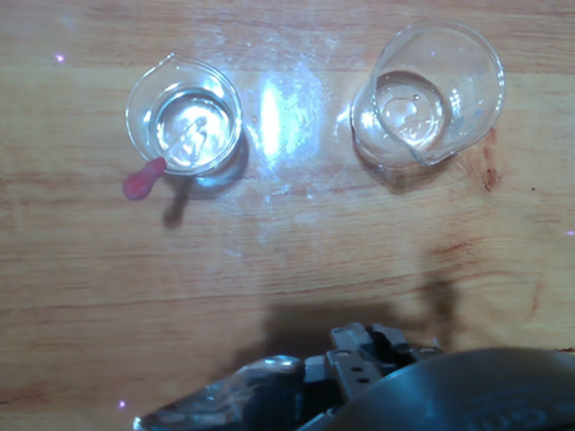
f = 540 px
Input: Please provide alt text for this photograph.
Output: Two clear glass beakers, one holding a red-bulbed dropper, stand on a wooden surface in front of a robotic gripper.
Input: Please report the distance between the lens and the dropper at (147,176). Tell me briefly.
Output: Around 30.5 cm.
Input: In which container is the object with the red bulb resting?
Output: In the left glass beaker
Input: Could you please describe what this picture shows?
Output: The picture shows a wooden surface viewed from above with two clear glass beakers, the left of which holds a dropper with a red bulb, while part of a dark mechanical gripper appears at the bottom edge.
